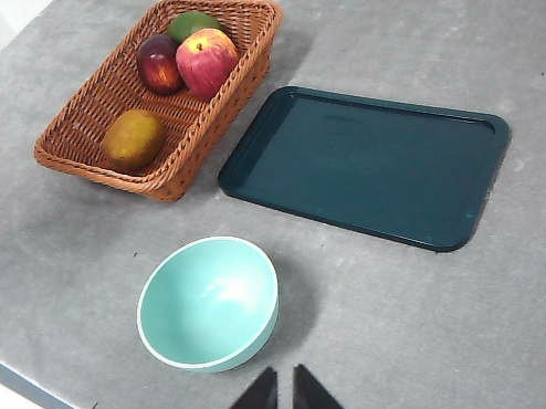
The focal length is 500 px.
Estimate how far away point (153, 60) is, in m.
0.59
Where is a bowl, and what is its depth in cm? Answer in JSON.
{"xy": [209, 302], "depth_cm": 46.4}
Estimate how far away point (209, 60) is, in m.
0.55
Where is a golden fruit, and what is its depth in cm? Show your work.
Pixel: (135, 138)
Edge pixels: (110, 163), (157, 116)
Span in the image = √((157 - 110)² + (163 - 116)²) = 66 px
Physical span ≈ 7.3 cm
Depth = focal length × physical span / span in the image = 500 × 7.3 / 66 = 55.3 cm
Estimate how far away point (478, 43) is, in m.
0.56
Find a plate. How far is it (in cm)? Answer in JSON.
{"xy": [368, 165], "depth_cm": 50.4}
